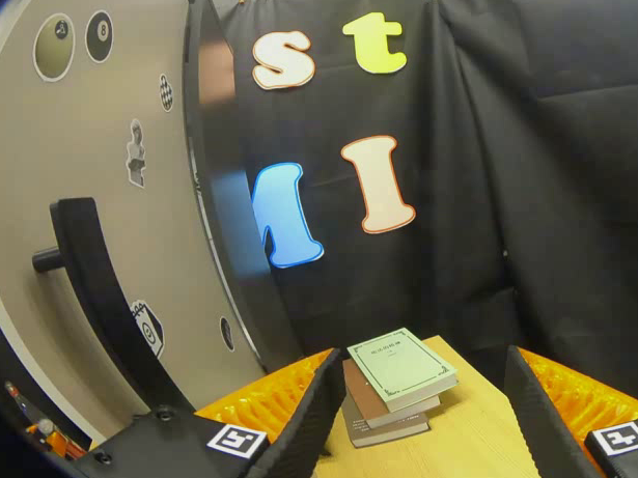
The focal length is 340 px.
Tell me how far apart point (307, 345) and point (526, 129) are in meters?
0.928

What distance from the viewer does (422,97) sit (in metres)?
0.934

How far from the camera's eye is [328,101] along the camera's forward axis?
0.908m

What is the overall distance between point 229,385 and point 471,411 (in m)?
0.538

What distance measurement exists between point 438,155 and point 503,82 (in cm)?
32.3

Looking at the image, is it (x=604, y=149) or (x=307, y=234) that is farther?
(x=307, y=234)

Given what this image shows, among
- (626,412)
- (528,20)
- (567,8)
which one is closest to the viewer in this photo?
(626,412)

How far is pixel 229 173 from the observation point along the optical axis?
537mm

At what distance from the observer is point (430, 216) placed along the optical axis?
0.970 metres

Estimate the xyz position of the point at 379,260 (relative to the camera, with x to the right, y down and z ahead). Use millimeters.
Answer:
(176, 74, 961)

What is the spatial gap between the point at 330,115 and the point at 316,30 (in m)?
0.357

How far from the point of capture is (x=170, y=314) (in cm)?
27.0

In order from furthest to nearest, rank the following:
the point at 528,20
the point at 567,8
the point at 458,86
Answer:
the point at 458,86 → the point at 528,20 → the point at 567,8

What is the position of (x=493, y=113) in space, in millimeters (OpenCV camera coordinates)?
(465, -402, 761)

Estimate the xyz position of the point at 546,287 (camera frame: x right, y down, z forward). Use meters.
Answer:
(0.573, 0.157, 0.696)

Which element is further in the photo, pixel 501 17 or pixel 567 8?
pixel 501 17

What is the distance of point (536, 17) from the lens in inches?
21.51

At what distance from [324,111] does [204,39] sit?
22.23 inches

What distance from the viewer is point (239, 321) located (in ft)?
1.435

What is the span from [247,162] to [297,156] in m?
0.142

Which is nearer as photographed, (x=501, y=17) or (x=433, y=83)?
(x=501, y=17)

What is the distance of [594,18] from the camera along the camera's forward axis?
1.316 feet

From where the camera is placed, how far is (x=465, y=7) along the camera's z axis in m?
0.767
